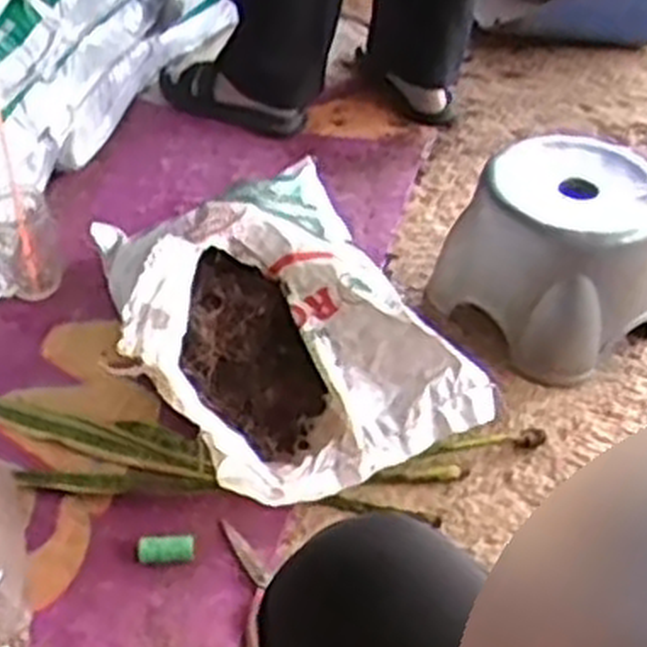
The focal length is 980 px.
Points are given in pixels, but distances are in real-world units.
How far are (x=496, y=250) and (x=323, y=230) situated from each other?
0.204 meters

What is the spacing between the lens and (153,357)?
2.825 feet

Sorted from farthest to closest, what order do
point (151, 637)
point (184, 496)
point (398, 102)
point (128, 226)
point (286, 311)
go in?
point (398, 102) → point (128, 226) → point (286, 311) → point (184, 496) → point (151, 637)

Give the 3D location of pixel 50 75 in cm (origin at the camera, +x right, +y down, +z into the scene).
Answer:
(-34.3, -31.0, 125.0)

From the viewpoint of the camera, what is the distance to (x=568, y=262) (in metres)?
1.046

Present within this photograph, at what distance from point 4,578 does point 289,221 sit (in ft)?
1.651

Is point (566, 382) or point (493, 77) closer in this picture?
point (566, 382)

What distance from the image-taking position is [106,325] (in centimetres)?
108.8

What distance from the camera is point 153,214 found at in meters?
1.297

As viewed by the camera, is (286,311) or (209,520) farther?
(286,311)

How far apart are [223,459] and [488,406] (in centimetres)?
27.9

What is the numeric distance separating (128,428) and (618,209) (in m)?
0.556

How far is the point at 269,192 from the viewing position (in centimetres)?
116.4

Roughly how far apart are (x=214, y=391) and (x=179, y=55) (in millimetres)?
791

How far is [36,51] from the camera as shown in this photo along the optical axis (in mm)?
1228

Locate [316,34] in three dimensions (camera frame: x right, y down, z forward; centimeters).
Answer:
(-1.0, -41.0, 142.4)

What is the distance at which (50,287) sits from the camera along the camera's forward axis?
47.04 inches

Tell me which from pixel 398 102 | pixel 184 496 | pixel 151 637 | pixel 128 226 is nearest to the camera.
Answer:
pixel 151 637

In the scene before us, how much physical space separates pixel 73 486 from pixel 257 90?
753 millimetres

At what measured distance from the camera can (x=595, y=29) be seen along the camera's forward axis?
70.75 inches

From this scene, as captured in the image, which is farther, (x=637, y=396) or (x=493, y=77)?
(x=493, y=77)

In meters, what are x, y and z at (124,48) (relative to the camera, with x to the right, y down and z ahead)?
(-0.290, -0.400, 1.457)

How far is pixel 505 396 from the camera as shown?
1065 mm
